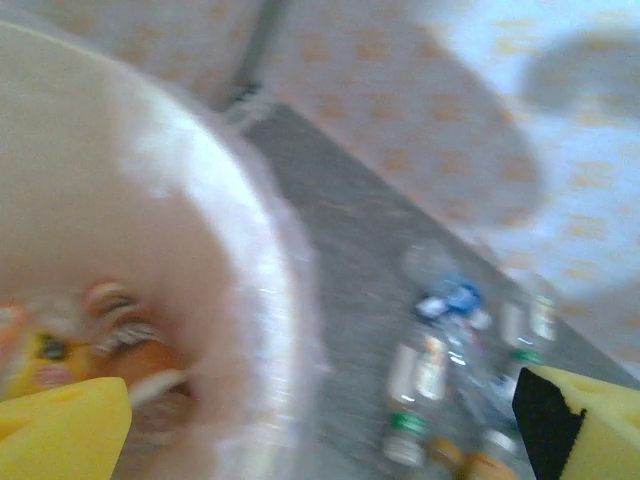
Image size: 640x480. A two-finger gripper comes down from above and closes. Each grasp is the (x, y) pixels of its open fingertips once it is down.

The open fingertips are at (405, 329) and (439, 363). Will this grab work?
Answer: Yes

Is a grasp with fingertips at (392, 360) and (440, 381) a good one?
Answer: Yes

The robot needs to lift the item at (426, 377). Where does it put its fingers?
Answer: [[407, 335], [429, 405]]

